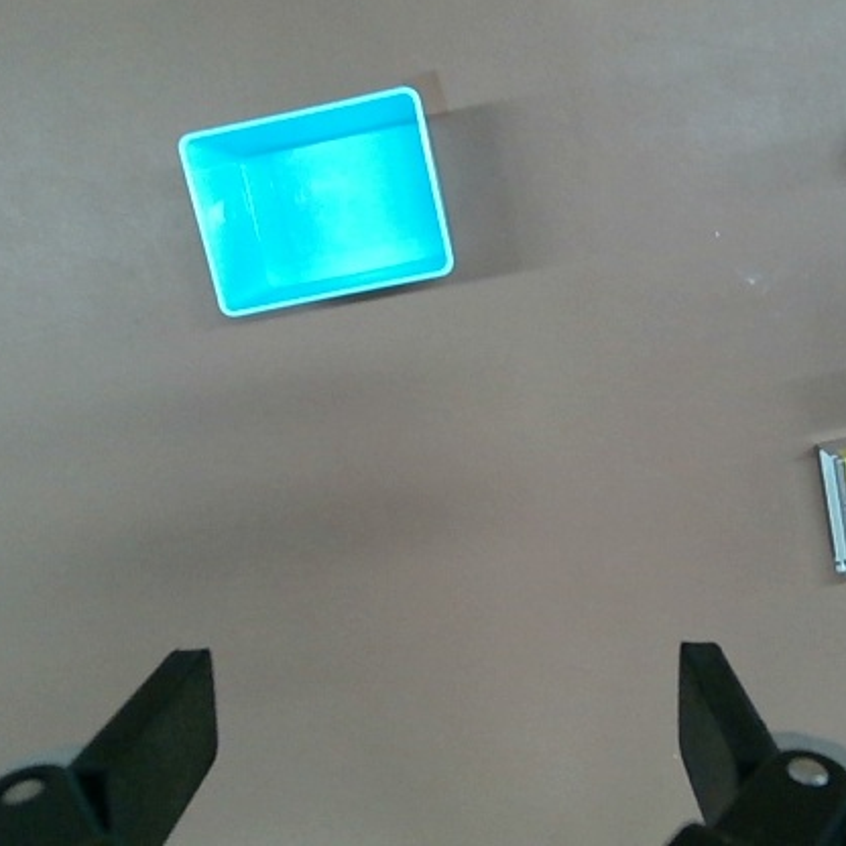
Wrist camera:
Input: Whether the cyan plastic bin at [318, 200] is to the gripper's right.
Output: No.
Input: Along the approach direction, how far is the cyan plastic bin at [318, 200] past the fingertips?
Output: 372 millimetres.
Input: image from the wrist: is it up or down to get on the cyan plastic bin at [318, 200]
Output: Up.
